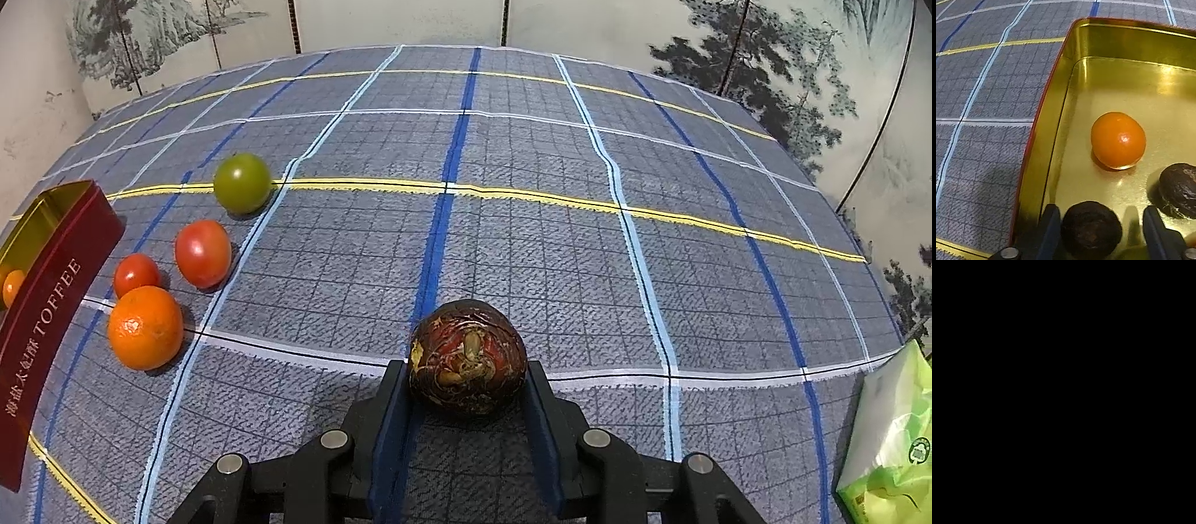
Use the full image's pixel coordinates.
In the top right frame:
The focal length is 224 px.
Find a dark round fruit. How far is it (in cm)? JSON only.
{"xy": [1091, 230], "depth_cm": 11.8}
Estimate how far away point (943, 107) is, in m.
0.185
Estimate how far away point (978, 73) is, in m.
0.204
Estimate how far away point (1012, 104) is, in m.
0.184
